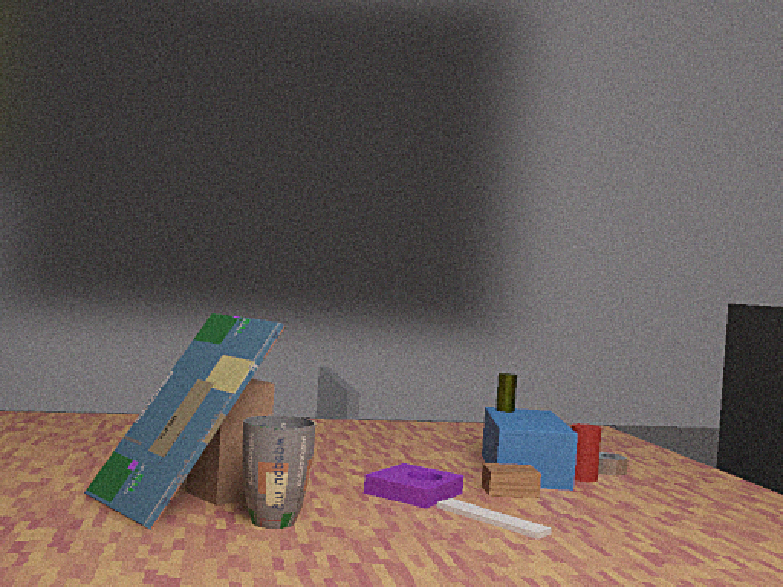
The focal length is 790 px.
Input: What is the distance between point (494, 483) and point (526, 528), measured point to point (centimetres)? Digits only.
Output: 12
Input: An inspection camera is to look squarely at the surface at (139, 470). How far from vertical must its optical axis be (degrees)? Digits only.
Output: 54
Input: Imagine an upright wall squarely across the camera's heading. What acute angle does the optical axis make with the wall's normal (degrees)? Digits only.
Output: 1
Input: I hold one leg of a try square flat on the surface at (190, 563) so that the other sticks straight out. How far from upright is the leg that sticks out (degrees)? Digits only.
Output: 0
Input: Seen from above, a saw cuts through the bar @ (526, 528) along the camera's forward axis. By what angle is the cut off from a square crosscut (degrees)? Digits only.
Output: 43
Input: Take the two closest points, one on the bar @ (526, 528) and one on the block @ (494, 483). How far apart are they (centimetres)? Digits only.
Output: 6
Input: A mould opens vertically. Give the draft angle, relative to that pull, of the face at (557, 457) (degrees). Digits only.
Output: 0
